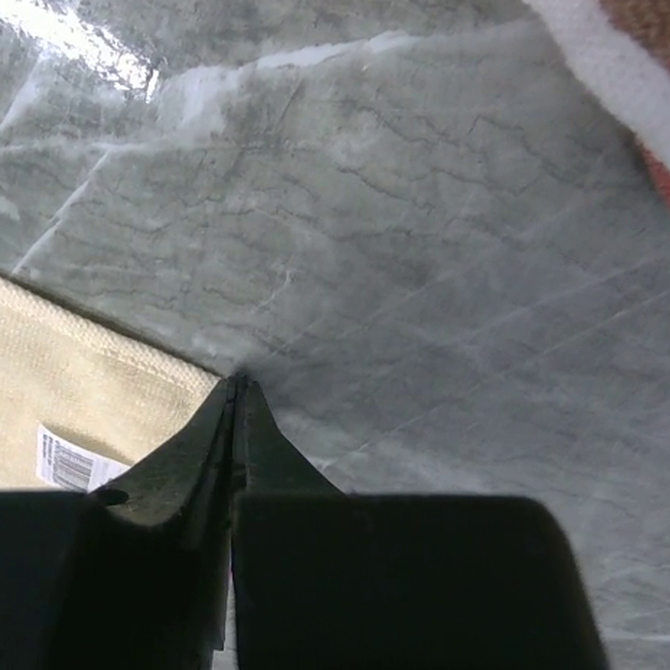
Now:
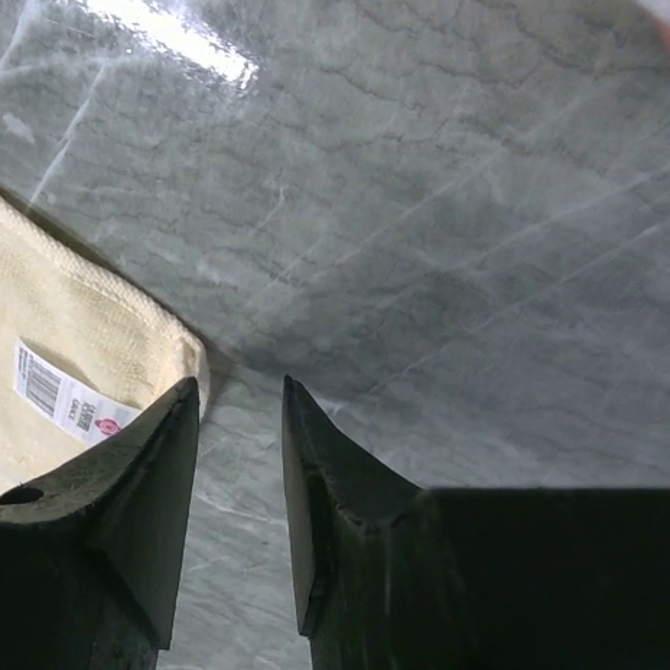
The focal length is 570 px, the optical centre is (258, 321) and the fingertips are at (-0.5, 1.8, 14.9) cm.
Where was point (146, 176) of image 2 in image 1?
[145, 256]
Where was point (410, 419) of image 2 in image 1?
[396, 471]
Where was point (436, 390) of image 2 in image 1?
[423, 446]
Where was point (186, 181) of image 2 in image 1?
[189, 261]
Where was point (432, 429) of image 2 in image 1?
[416, 479]
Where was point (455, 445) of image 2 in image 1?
[435, 491]
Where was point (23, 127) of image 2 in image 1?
[8, 205]
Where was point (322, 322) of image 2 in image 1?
[318, 390]
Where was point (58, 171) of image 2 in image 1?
[45, 248]
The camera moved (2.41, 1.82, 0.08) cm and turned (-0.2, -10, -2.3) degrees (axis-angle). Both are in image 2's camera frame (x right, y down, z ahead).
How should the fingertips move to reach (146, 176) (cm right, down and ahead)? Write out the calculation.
In image 1: (145, 256)
Lens distortion: small
Corrected for the turn = (145, 256) rotated by (0.2, 10, 2.3) degrees = (249, 253)
Parallax in x = 249 − 146 = 103 px
Pixels from centre = 249 − 258 = -9 px
Depth = (focal length × move right − pixels from centre × move ahead) ÷ parallax = (570 × 2.41 − (-9) × 0.08) ÷ 103 = (1373.7 − (-0.72)) ÷ 103 = 1374.42 ÷ 103 = 13.3 cm
Right of the camera = (x − centre x) × depth ÷ focal length = (146 − 258) × 13.3 ÷ 570 = -2.6 cm
Down from the camera = (y − centre y) × depth ÷ focal length = (176 − 321) × 13.3 ÷ 570 = -3.4 cm
Offset = (right, down, depth) − fingertips = (-2.6, -3.4, 13.3) − (-0.5, 1.8, 14.9) = (-2.1, -5.2, -1.6) cm
If I closed now, would that point be between the fingertips? no
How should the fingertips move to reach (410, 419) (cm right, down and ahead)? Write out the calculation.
In image 1: (396, 471)
Lens distortion: small
Corrected for the turn = (396, 471) rotated by (0.2, 10, 2.3) degrees = (500, 486)
Parallax in x = 500 − 410 = 90 px
Pixels from centre = 500 − 258 = 242 px
Depth = (focal length × move right − pixels from centre × move ahead) ÷ parallax = (570 × 2.41 − 242 × 0.08) ÷ 90 = (1373.7 − 19.36) ÷ 90 = 1354.34 ÷ 90 = 15.0 cm
Right of the camera = (x − centre x) × depth ÷ focal length = (410 − 258) × 15.0 ÷ 570 = 4.0 cm
Down from the camera = (y − centre y) × depth ÷ focal length = (419 − 321) × 15.0 ÷ 570 = 2.6 cm
Offset = (right, down, depth) − fingertips = (4.0, 2.6, 15.0) − (-0.5, 1.8, 14.9) = (4.5, 0.8, 0.1) cm
If I closed now, would that point be between the fingertips? maybe
